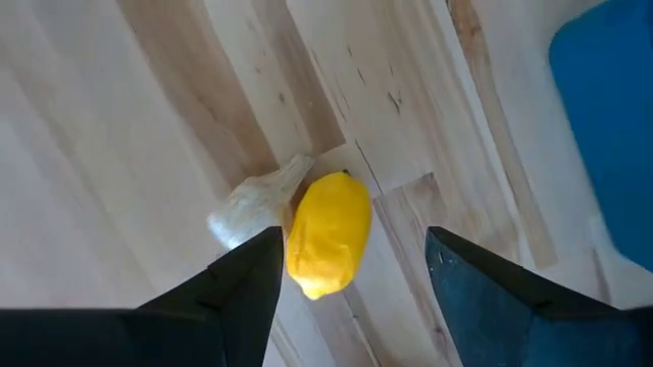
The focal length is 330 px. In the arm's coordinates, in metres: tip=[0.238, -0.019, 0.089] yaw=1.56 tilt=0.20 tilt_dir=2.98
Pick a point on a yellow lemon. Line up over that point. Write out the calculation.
Yellow lemon: pixel (329, 248)
Going straight down, the gripper lands at: (344, 204)
Offset right in the picture ≈ -0.009 m
Offset up in the picture ≈ -0.020 m
Picture right, in the arm's axes = (cos(yaw), sin(yaw)) = (cos(1.56), sin(1.56)) = (0.011, 1.000)
Picture up, in the arm's axes = (-sin(yaw), cos(yaw)) = (-1.000, 0.011)
Move = offset right × picture right + offset up × picture up = -0.009 × (0.011, 1.000) + (-0.020) × (-1.000, 0.011) = (0.020, -0.009) m
Goal = tip + move = (0.238, -0.019) + (0.020, -0.009) = (0.258, -0.028) m
Distance to move = √(0.020² + (-0.009)²) = 0.022 m
Lined up before moving (within 0.02 m)? 0.022 ≥ 0.02, so no
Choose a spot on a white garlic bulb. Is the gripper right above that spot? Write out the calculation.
White garlic bulb: pixel (250, 208)
Going straight down, the gripper lands at: (344, 204)
Offset right in the picture ≈ -0.049 m
Offset up in the picture ≈ -0.002 m
Picture right, in the arm's axes = (cos(yaw), sin(yaw)) = (cos(1.56), sin(1.56)) = (0.011, 1.000)
Picture up, in the arm's axes = (-sin(yaw), cos(yaw)) = (-1.000, 0.011)
Move = offset right × picture right + offset up × picture up = -0.049 × (0.011, 1.000) + (-0.002) × (-1.000, 0.011) = (0.001, -0.049) m
Goal = tip + move = (0.238, -0.019) + (0.001, -0.049) = (0.239, -0.068) m
Distance to move = √(0.001² + (-0.049)²) = 0.049 m
Lined up (within 0.02 m)? 0.049 ≥ 0.02, so no
